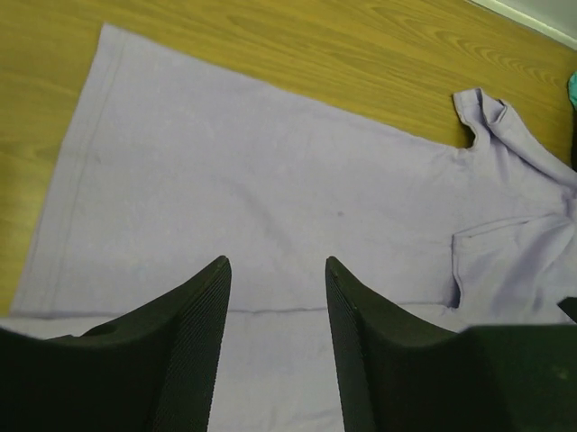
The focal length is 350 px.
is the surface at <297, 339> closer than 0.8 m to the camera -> Yes
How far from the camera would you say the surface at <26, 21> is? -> 0.290 m
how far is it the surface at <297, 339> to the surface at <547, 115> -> 0.467 m
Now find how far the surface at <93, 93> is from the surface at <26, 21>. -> 0.075 m
